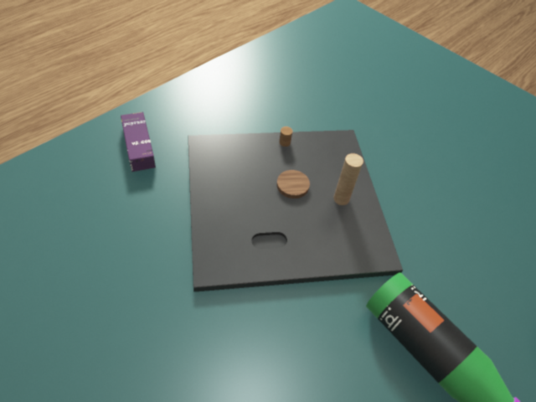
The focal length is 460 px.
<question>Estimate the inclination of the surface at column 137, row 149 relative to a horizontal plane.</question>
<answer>0 degrees</answer>
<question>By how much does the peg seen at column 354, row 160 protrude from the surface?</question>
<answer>6.3 cm</answer>
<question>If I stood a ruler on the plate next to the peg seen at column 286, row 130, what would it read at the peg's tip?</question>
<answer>2.0 cm</answer>
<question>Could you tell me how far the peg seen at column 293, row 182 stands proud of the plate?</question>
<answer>0.7 cm</answer>
